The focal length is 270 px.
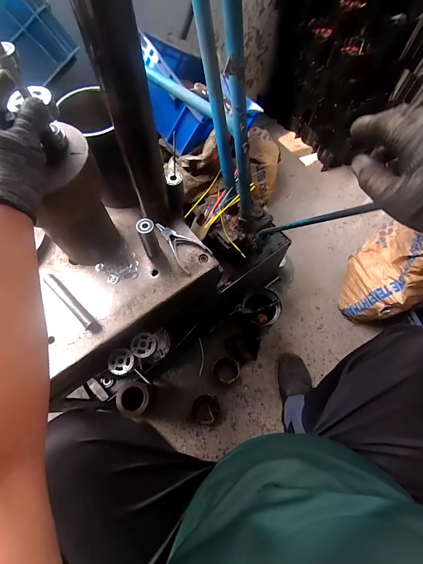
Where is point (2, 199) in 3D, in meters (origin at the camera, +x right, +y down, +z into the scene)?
(-0.219, -0.087, 0.283)

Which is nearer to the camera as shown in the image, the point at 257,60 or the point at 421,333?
the point at 421,333

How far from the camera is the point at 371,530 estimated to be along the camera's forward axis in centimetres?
24.0

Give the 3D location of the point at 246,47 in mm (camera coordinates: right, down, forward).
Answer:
(147, -980, 1126)

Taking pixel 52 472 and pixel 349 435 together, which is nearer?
pixel 52 472

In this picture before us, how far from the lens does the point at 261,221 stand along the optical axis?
717 mm

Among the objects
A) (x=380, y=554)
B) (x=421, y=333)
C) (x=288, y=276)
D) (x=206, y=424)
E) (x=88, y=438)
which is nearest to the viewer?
(x=380, y=554)

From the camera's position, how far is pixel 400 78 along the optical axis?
3.704 feet

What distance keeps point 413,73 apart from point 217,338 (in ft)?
4.316

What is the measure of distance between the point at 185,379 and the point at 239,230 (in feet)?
1.670

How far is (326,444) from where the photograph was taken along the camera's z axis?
0.411 meters

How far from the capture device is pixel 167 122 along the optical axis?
2.459 feet

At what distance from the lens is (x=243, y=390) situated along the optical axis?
2.852 feet

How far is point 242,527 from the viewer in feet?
0.878

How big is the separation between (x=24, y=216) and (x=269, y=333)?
2.658 ft

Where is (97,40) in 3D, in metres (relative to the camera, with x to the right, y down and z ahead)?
(-0.128, -0.272, 0.304)

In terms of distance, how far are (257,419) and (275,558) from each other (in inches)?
25.33

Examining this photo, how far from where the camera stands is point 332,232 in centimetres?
113.6

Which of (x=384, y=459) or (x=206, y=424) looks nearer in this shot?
(x=384, y=459)

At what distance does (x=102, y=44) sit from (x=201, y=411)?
32.70 inches

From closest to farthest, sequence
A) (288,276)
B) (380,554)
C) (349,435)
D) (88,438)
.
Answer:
(380,554) < (88,438) < (349,435) < (288,276)

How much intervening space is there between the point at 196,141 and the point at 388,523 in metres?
0.800

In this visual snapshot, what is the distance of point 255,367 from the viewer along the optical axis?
903 millimetres
